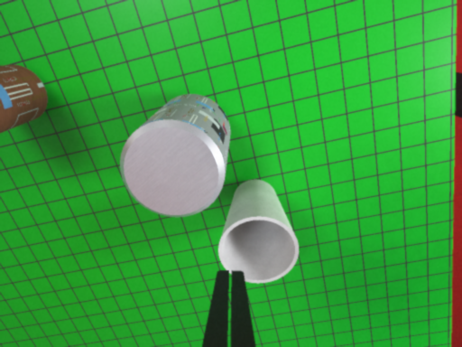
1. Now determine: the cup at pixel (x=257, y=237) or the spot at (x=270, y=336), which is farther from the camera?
spot at (x=270, y=336)
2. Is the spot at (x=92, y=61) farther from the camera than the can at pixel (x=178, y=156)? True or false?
True.
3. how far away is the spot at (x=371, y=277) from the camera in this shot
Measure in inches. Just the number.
15.3
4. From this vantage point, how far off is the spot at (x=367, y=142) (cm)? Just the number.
32.5
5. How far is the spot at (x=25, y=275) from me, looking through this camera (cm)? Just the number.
40.8
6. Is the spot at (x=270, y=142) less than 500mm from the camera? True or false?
True.
